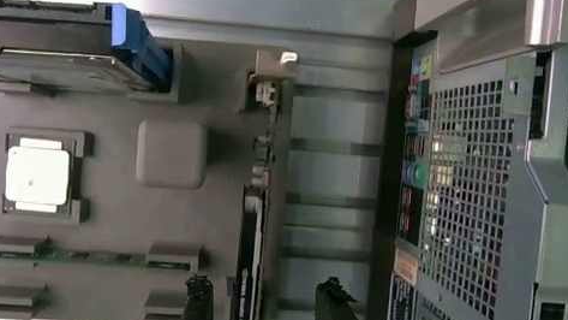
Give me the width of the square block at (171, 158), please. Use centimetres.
Approximately 2.9 cm
